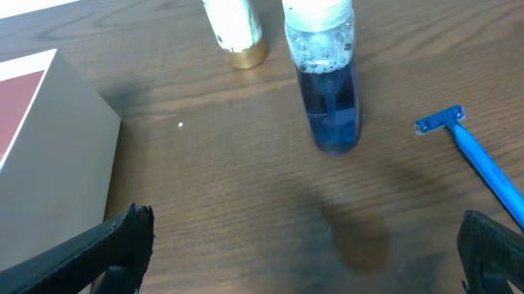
**How big a vertical shift, in the gripper's own frame, aims the gripper at the white tube?**
The up/down move of the end effector in its own frame that lines it up with the white tube is 2.0 inches up.

**gripper axis vs the blue razor: inside 2 inches?**
No

**What translation, sideways and vertical only, points the jaws at the blue pump bottle?**
Aligning the claw with the blue pump bottle in the tool frame takes 0.5 inches right and 1.0 inches up.

